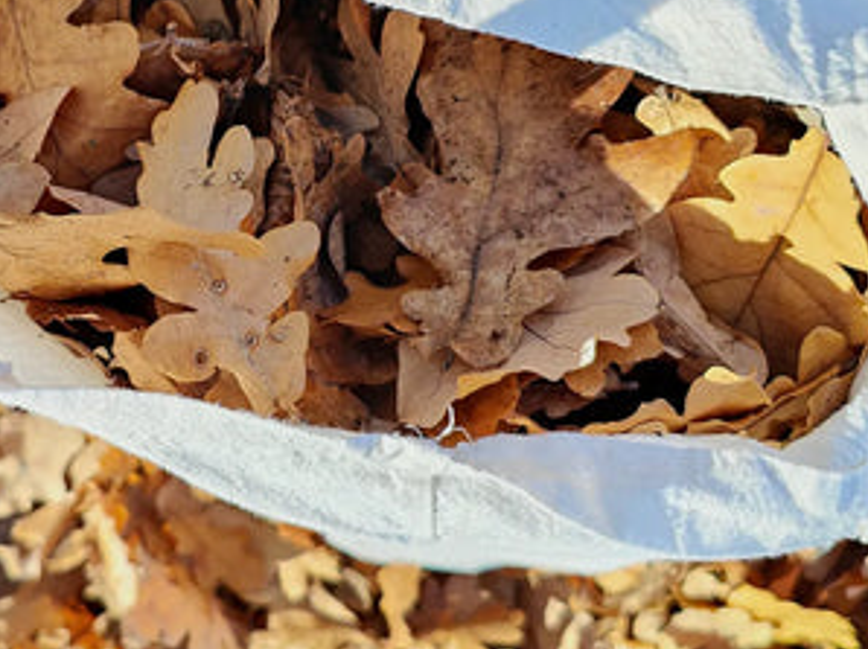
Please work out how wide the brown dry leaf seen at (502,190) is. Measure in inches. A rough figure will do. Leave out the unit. 3
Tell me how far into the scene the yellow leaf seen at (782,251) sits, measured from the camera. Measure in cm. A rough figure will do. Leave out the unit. 67
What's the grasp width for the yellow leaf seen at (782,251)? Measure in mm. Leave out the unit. 59
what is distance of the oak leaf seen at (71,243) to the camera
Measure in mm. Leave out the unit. 640
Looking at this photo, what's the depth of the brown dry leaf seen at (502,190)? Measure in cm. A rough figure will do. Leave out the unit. 67
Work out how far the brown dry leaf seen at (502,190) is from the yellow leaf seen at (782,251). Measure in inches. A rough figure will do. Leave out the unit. 4
